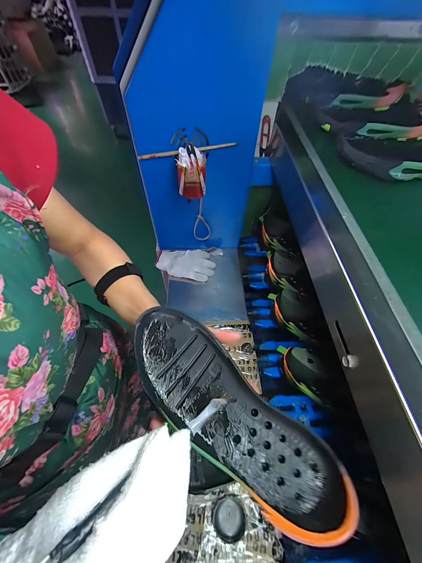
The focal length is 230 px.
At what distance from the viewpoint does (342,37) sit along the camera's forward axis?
412mm

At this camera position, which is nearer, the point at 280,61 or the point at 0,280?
the point at 0,280

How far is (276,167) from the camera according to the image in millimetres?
579

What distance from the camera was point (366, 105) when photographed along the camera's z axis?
1.852ft

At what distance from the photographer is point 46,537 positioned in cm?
15.8

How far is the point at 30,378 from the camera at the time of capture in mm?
202

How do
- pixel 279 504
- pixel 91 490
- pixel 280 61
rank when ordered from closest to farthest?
pixel 91 490, pixel 279 504, pixel 280 61

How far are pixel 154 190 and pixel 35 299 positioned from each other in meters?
0.543

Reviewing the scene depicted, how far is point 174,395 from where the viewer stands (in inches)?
10.55

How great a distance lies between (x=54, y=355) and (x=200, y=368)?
0.503ft

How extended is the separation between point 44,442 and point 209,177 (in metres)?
0.665

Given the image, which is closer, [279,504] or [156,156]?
[279,504]

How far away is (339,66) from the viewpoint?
477 mm

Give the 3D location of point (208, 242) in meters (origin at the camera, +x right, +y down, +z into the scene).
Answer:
(-0.007, -0.137, 0.816)

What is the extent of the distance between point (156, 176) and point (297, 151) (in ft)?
1.153

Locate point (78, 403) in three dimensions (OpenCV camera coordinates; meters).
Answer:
(-0.178, 0.163, 0.313)

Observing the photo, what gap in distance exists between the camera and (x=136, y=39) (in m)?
0.498

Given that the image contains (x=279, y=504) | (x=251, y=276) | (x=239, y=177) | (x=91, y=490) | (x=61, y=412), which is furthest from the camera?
(x=251, y=276)

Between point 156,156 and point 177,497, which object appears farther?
point 156,156

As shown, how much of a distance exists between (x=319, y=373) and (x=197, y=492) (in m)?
0.330

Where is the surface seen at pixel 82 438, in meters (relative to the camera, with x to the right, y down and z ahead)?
(-0.168, 0.204, 0.304)

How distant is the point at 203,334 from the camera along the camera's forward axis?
28.7cm

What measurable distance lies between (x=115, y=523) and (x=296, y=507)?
16.7 cm
